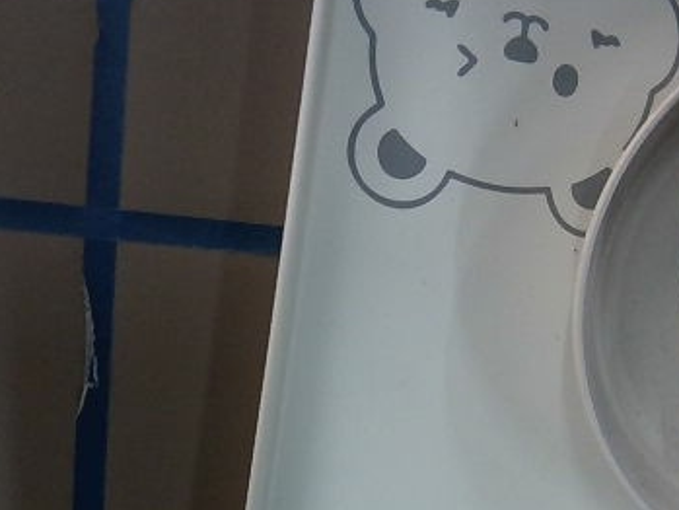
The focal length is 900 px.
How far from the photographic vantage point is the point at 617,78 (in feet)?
1.022

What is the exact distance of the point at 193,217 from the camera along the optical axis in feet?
1.011

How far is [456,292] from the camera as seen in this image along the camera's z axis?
314mm

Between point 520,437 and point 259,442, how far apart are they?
3.77 inches

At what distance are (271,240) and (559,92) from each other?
111 mm

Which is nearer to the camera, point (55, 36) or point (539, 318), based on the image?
point (55, 36)

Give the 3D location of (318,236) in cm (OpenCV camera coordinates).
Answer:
(-0.7, -0.6, 30.6)

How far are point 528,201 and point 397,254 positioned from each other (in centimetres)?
4.9

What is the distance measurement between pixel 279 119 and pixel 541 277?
0.349 feet

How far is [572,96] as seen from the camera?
0.310 meters

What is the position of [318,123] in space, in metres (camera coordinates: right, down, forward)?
(-0.007, -0.043, 0.302)

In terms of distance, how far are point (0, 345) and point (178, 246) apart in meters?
0.068

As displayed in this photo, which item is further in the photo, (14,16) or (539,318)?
(539,318)

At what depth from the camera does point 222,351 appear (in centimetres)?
31.8

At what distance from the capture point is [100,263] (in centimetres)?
30.9

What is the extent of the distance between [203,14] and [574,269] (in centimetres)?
15.3

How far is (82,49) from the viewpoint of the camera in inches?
11.78

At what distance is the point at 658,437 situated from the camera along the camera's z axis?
322 mm

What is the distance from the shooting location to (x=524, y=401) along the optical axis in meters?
0.324

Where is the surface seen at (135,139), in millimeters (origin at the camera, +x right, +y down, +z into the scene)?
(-66, -38, 303)
